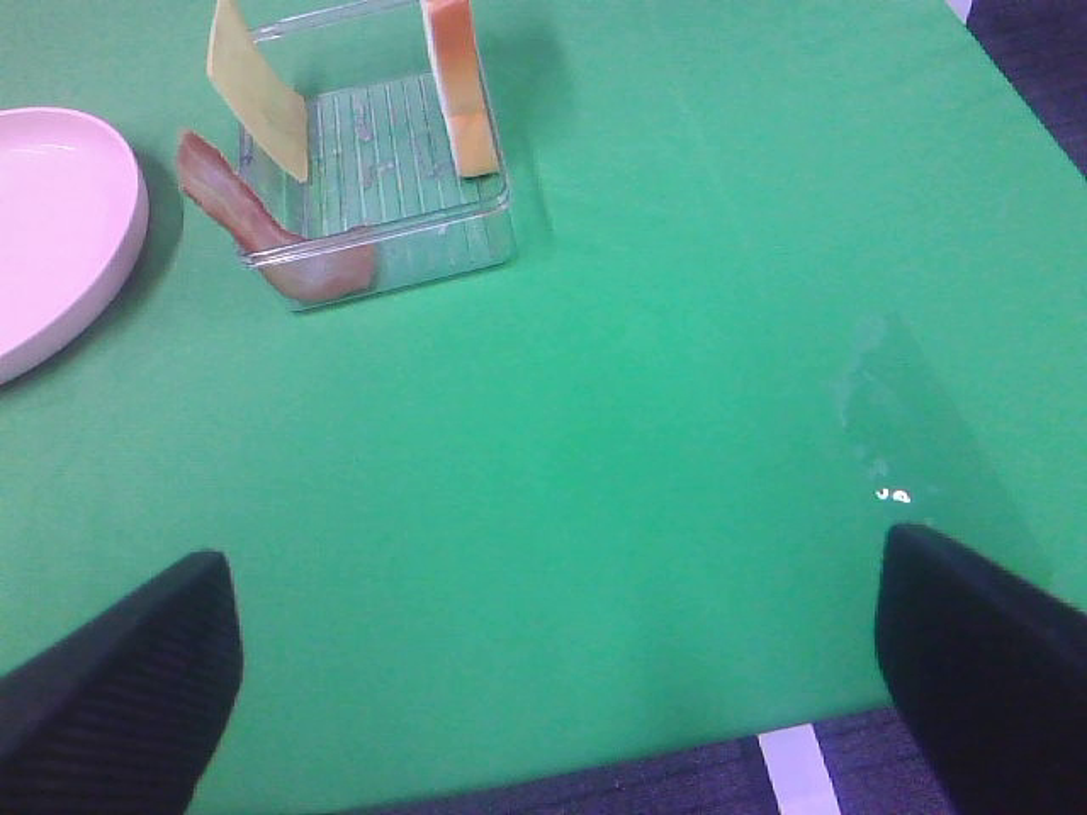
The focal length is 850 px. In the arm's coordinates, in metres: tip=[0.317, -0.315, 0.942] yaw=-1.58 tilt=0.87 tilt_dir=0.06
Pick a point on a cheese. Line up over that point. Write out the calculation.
Cheese: at (454, 84)
Where the gripper would land: (580, 748)
Error right in the image ≈ -0.052 m
Error up in the image ≈ 0.292 m
Image right, in the arm's axes = (cos(yaw), sin(yaw)) = (cos(-1.58), sin(-1.58)) = (-0.009, -1.000)
Image up, in the arm's axes = (-sin(yaw), cos(yaw)) = (1.000, -0.009)
Move = error right · image right + error up · image up = -0.052 · (-0.009, -1.000) + 0.292 · (1.000, -0.009) = (0.292, 0.049) m
Target = tip + move = (0.317, -0.315) + (0.292, 0.049) = (0.609, -0.266) m
Length of the move = √(0.292² + 0.049²) = 0.296 m
Lined up already (within 0.02 m)? 0.296 ≥ 0.02, so no
